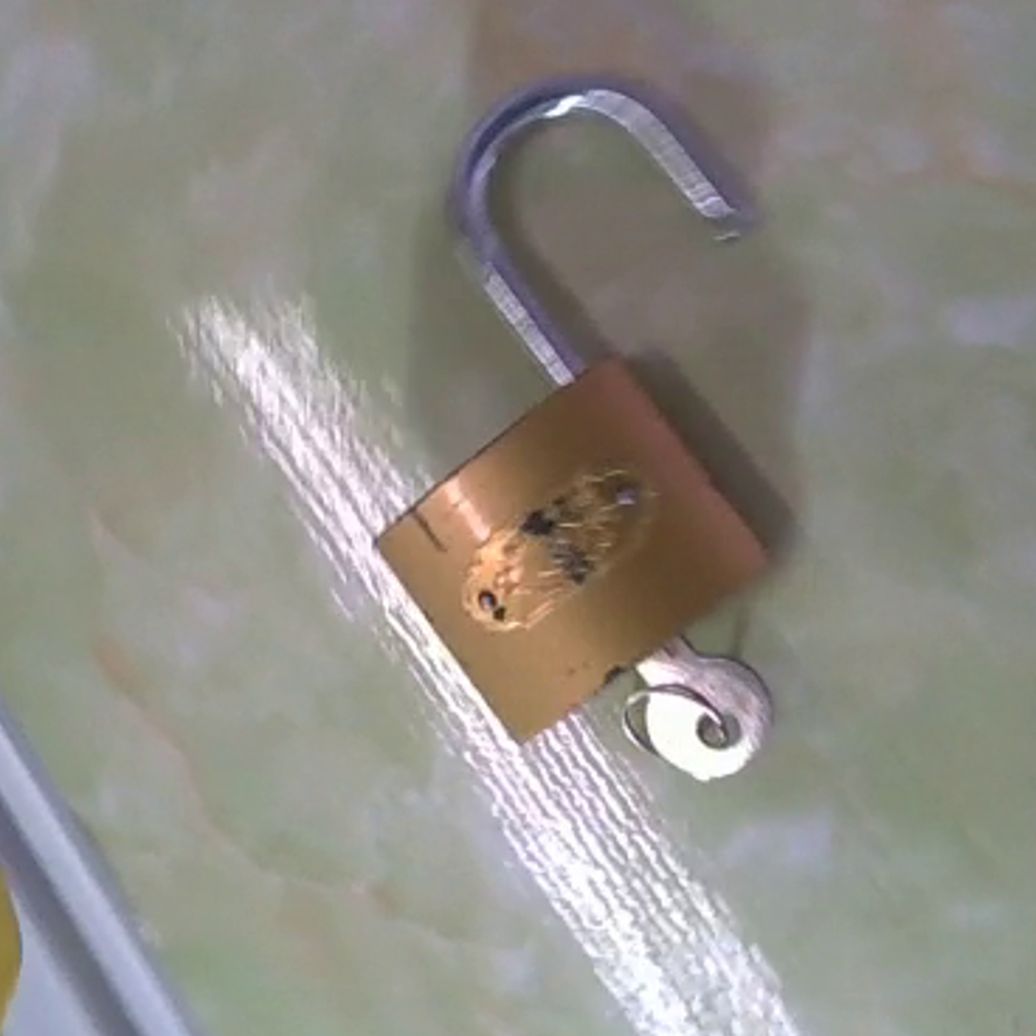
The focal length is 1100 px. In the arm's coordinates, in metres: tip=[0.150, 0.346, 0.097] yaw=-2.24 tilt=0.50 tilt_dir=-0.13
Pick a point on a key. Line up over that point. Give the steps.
Key: at (699, 716)
Going straight down, the gripper lands at: (681, 689)
Gap right in the image ≈ 0.003 m
Gap up in the image ≈ -0.004 m
Image right, in the arm's axes = (cos(yaw), sin(yaw)) = (cos(-2.24), sin(-2.24)) = (-0.620, -0.784)
Image up, in the arm's axes = (-sin(yaw), cos(yaw)) = (0.784, -0.620)
Move = gap right × image right + gap up × image up = 0.003 × (-0.620, -0.784) + (-0.004) × (0.784, -0.620) = (-0.005, 0.000) m
Target = tip + move = (0.150, 0.346) + (-0.005, 0.000) = (0.145, 0.346) m
Distance to move = √((-0.005)² + 0.000²) = 0.005 m
Lined up before the move (within 0.02 m)? 0.005 < 0.02, so yes
